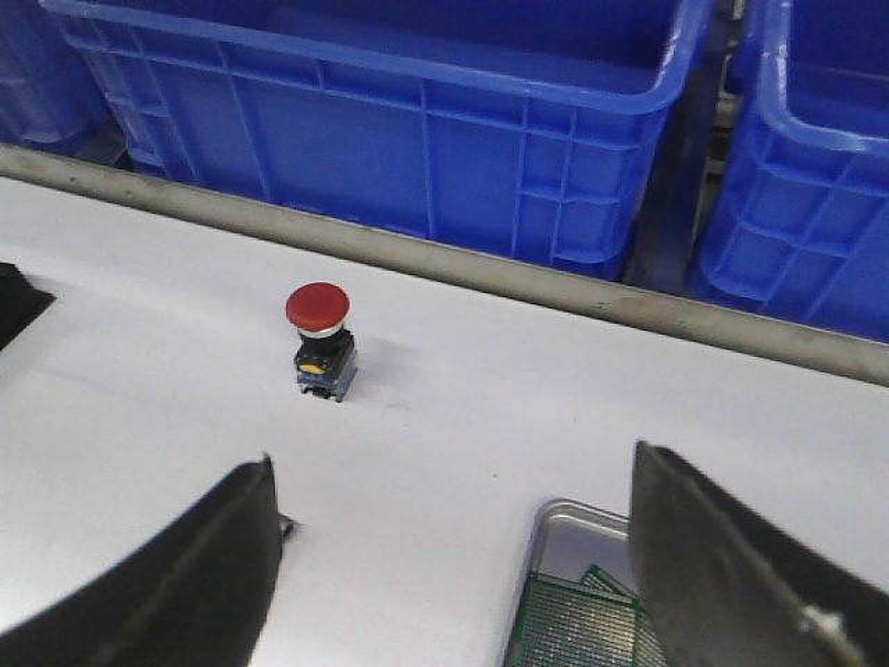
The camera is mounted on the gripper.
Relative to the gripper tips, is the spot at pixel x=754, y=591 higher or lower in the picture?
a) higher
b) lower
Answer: b) lower
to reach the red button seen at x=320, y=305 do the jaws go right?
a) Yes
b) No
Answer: b) No
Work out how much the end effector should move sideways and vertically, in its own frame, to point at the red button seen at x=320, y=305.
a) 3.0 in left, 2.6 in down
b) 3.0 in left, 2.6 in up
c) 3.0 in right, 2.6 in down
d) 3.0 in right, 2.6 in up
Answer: a) 3.0 in left, 2.6 in down
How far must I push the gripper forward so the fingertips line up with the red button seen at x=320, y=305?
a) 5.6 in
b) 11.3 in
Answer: b) 11.3 in
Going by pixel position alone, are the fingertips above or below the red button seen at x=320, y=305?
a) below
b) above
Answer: a) below
